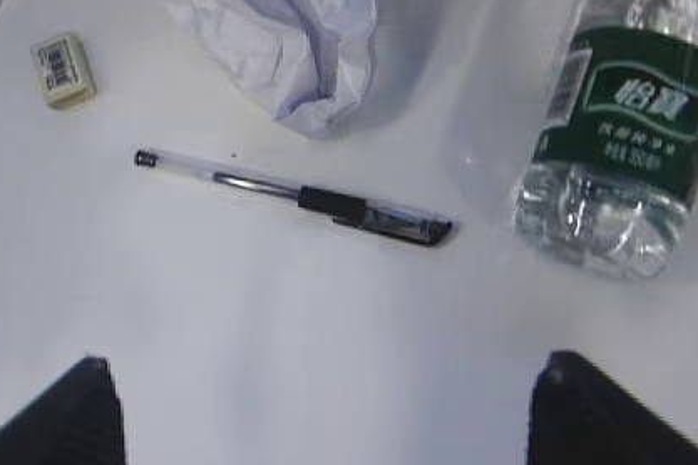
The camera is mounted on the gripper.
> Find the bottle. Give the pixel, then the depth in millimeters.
(643, 104), 291 mm
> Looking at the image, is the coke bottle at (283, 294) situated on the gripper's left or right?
No coke bottle visible.
